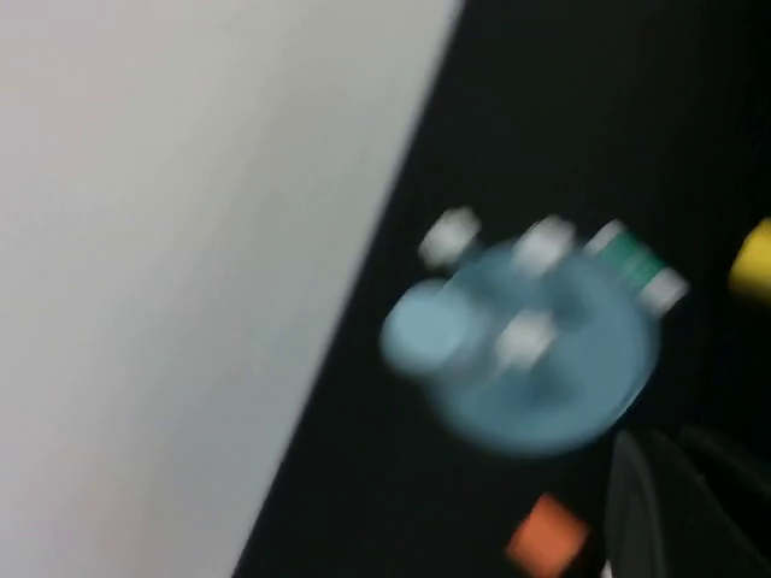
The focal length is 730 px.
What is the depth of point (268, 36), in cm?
58.1
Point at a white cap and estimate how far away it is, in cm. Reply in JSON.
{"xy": [451, 235], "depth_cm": 75.1}
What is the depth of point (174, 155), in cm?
51.9
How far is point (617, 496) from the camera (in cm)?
11.3
